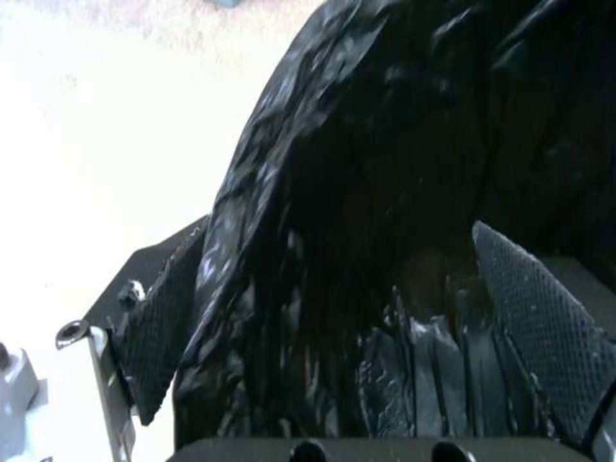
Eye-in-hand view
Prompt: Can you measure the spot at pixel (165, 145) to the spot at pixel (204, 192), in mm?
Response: 91 millimetres.

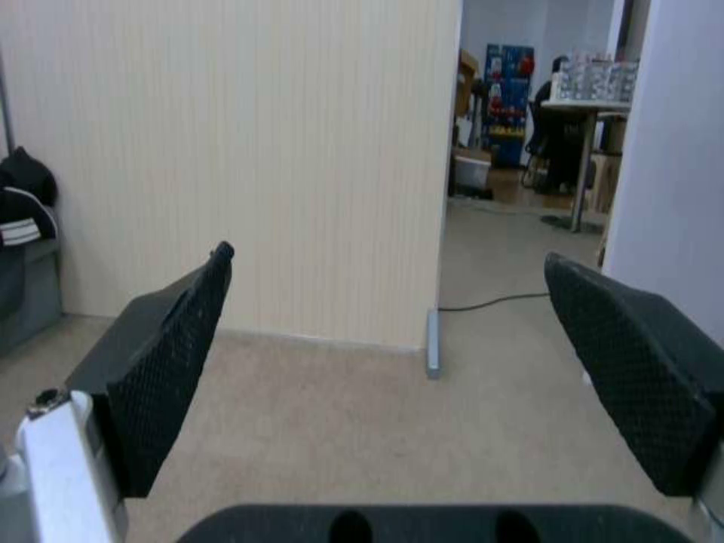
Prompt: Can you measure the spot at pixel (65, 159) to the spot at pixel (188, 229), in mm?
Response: 392 millimetres.

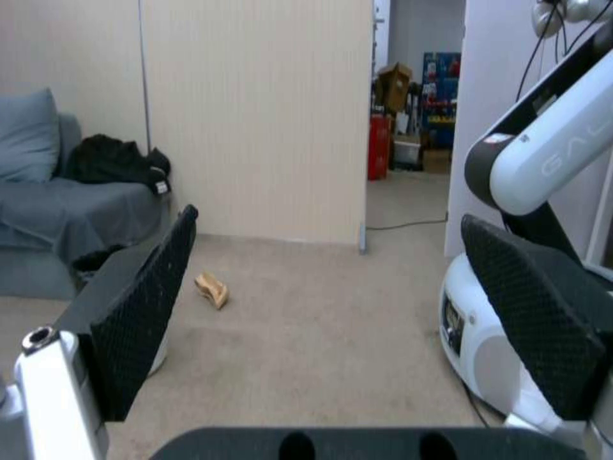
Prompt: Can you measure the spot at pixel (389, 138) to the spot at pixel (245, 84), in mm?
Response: 2623 millimetres.

